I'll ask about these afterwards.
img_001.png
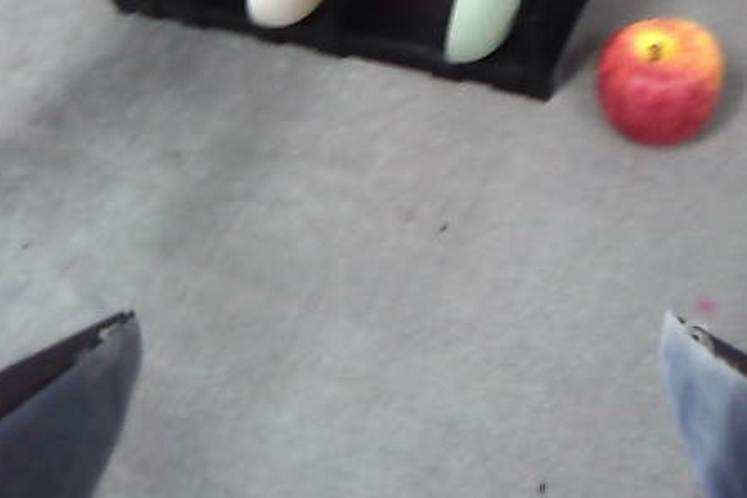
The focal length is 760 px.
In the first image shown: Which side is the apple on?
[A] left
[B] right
[B] right
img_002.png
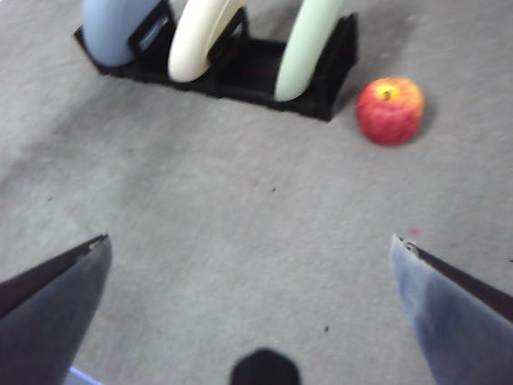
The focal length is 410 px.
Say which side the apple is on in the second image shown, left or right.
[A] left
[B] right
[B] right
